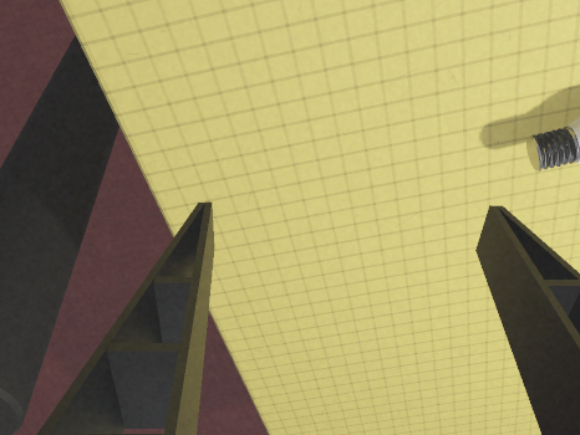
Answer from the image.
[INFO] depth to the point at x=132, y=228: 1.3 meters
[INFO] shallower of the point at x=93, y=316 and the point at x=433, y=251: The point at x=433, y=251
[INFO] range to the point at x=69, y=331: 1.5 meters
